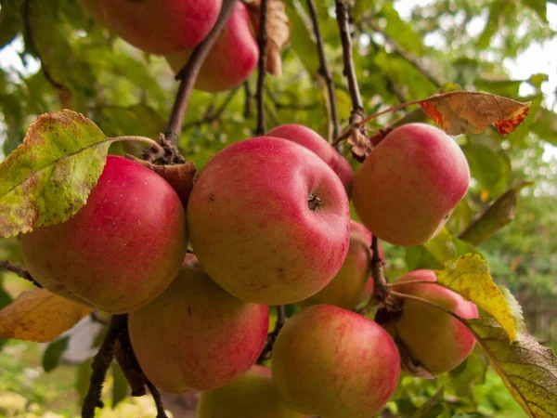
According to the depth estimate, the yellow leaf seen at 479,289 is 39.1 centimeters from the camera.
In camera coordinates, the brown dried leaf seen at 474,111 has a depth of 38.1 centimeters.
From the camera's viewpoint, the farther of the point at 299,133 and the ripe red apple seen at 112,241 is the point at 299,133.
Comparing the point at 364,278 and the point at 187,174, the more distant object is the point at 364,278.
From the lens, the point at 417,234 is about 41.2 centimeters away.
